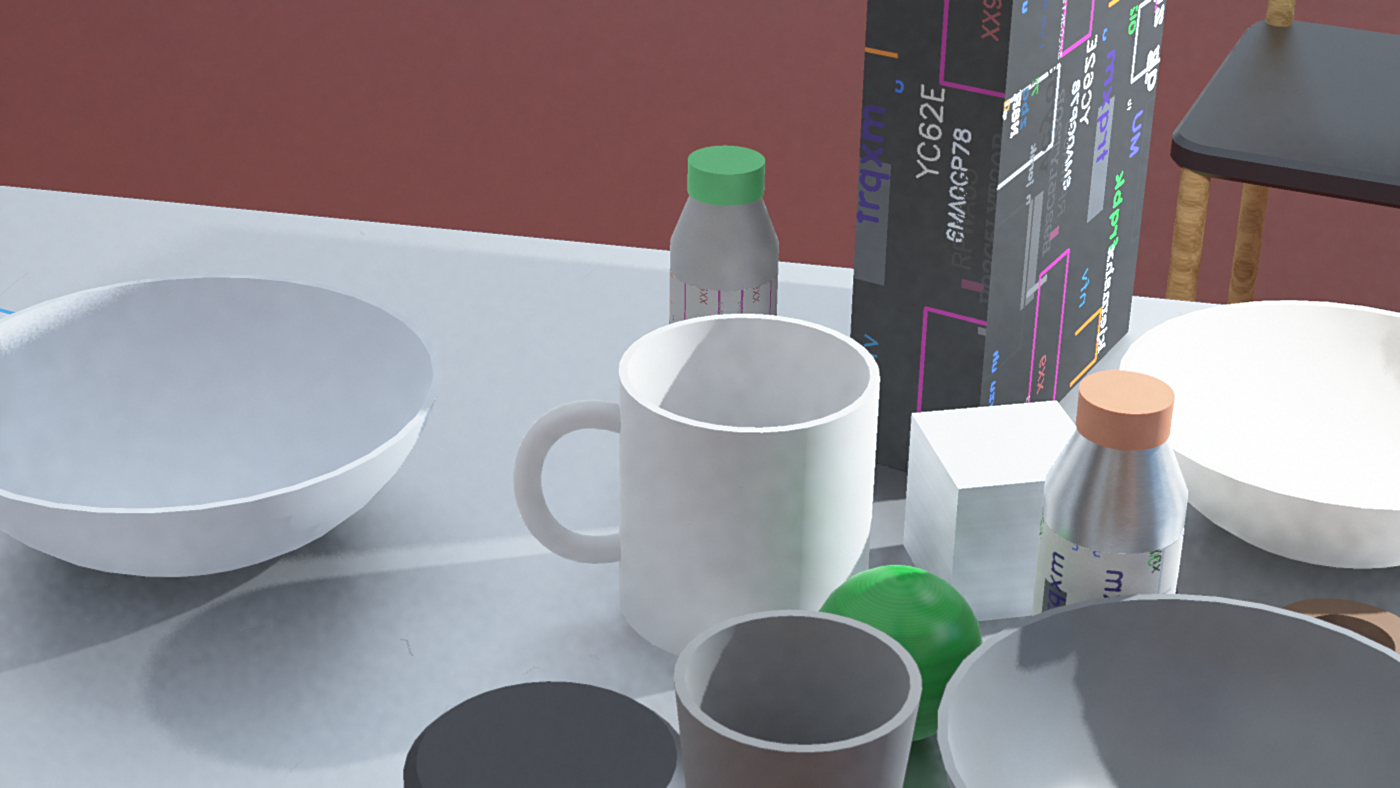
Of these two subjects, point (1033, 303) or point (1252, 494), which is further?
point (1033, 303)

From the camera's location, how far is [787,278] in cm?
105.9

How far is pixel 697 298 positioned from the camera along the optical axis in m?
0.890

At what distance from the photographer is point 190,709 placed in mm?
750

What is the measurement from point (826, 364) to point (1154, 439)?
0.456 feet

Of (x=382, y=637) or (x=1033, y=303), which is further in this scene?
(x=1033, y=303)

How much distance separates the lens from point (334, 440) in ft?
2.916

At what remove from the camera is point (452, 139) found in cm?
334.0

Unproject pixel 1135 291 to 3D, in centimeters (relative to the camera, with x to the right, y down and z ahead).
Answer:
(55.6, -13.1, 290.6)

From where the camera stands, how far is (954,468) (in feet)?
2.588

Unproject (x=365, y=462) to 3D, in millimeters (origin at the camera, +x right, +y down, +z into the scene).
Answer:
(-115, 24, 785)

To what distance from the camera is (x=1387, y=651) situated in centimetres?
69.7

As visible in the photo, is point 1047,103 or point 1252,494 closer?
point 1252,494

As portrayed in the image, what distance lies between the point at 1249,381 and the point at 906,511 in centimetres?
17.1

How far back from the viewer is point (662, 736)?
0.682 metres

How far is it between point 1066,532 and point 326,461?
30.7 centimetres
